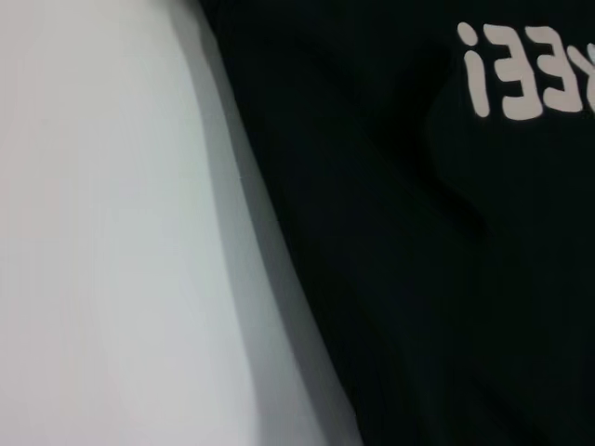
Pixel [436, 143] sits 10.2 inches from the camera.
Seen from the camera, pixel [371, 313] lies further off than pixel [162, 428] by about 1.5 inches.
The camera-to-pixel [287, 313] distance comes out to 8.1 inches.
